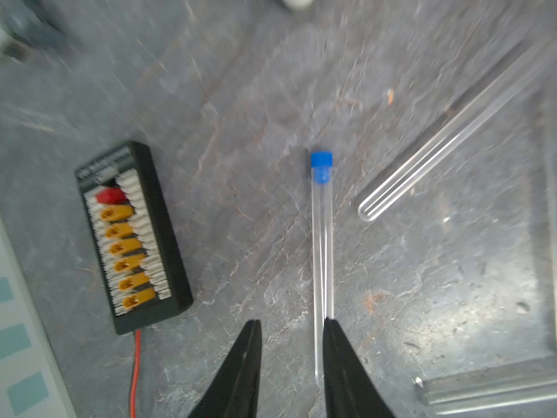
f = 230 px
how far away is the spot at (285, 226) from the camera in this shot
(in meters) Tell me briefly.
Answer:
Estimated at 0.184 m.
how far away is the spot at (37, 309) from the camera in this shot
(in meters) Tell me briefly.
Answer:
Estimated at 0.260 m.
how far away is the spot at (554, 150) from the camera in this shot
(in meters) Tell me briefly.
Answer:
Estimated at 0.136 m.
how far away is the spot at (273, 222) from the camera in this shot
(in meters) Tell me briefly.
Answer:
Estimated at 0.187 m.
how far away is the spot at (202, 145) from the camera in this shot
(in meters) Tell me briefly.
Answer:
Estimated at 0.204 m.
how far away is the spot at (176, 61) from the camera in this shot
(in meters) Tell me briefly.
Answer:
Estimated at 0.211 m.
